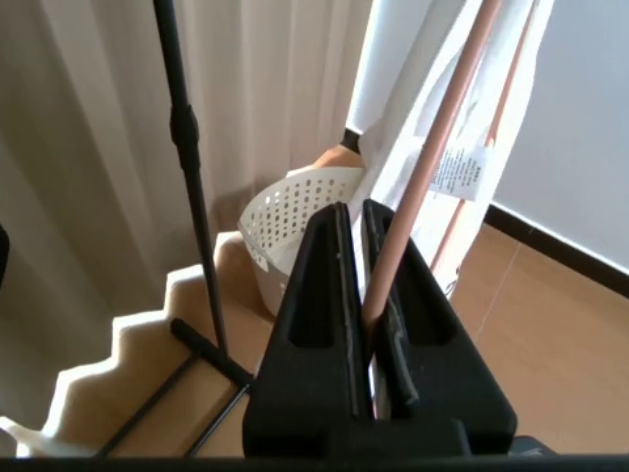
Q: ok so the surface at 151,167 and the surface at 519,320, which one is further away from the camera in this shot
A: surface at 519,320
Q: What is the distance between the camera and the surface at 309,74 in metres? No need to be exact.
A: 1.3
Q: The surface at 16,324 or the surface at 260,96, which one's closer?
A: surface at 16,324
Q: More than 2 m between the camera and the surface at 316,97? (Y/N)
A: N
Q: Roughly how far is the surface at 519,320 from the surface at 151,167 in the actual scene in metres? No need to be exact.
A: 1.2
